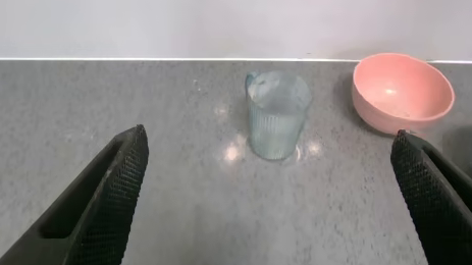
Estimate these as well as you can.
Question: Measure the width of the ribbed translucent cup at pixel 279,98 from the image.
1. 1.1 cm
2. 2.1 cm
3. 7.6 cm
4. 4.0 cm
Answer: 3

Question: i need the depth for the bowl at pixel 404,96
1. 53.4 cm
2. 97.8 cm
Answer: 1

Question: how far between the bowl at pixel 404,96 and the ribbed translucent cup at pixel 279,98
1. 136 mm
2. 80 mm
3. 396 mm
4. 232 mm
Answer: 4

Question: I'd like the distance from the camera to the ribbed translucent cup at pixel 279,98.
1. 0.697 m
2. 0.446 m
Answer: 2

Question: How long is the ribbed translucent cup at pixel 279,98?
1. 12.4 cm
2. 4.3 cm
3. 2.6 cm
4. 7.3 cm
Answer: 1

